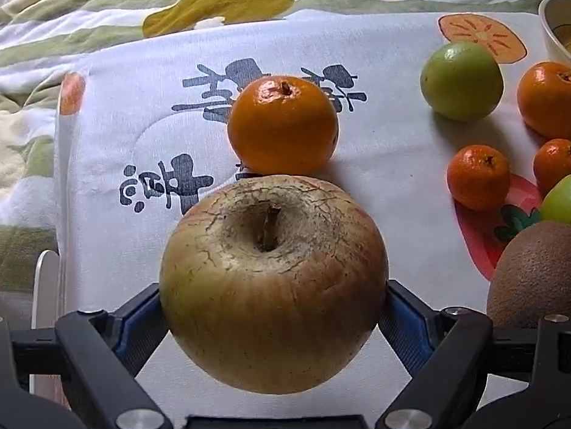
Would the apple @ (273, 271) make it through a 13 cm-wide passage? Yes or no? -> yes
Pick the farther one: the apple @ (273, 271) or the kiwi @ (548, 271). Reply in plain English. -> As for the apple @ (273, 271) and the kiwi @ (548, 271), the farther away is the kiwi.
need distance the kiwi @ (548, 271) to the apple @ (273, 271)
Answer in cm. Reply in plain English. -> The distance from the kiwi @ (548, 271) to the apple @ (273, 271) is 10.6 cm.
